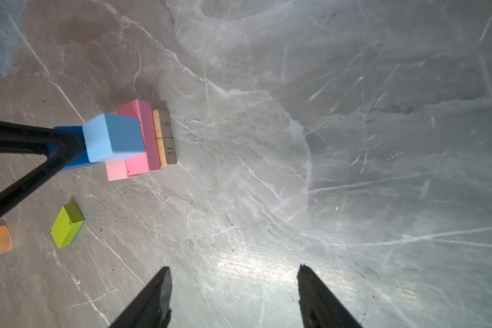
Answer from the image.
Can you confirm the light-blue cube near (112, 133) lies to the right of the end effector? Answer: No
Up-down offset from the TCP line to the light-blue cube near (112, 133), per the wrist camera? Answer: 1.7 in up
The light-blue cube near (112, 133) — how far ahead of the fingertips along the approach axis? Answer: 3.1 in
